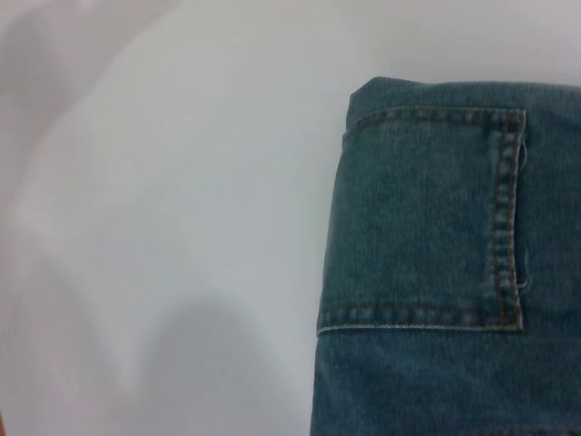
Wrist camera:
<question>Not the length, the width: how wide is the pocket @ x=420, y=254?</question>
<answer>3.4 inches</answer>
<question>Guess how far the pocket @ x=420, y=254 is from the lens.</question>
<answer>9.7 inches</answer>
